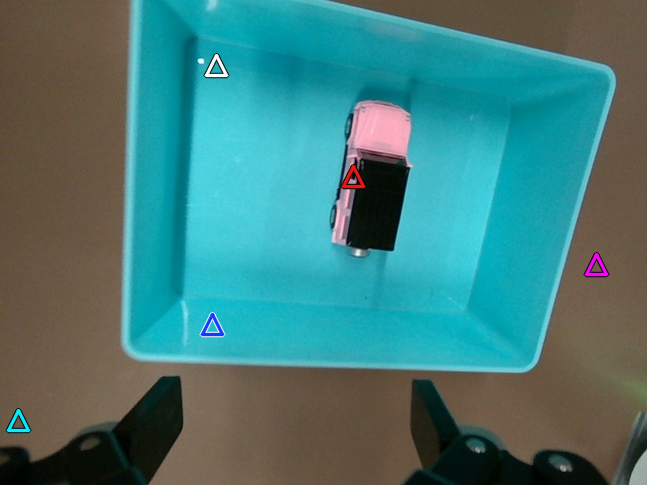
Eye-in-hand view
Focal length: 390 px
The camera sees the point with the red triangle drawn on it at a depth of 330 mm.
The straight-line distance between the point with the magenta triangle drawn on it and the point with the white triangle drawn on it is 446 mm.
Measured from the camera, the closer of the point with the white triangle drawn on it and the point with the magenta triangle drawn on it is the point with the white triangle drawn on it.
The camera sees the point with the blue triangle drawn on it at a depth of 322 mm.
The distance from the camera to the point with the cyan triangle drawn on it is 362 mm.
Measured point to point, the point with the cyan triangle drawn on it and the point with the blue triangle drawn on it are 221 mm apart.
